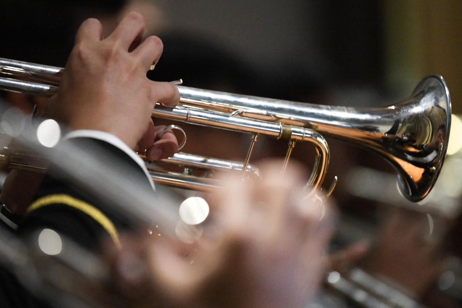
Query: Less than 80cm between the lens and the silver trumpet bell near (x=361, y=128)? Yes or no?
Result: Yes
Query: Depth estimate for the spot at (x=235, y=188), please. Tell me briefly.
Result: Relative to the camera, the spot at (x=235, y=188) sits at a depth of 37.0cm.
Query: Quick one: the spot at (x=119, y=111) nearer the lens than the spot at (x=441, y=150)? Yes or no?
Result: Yes
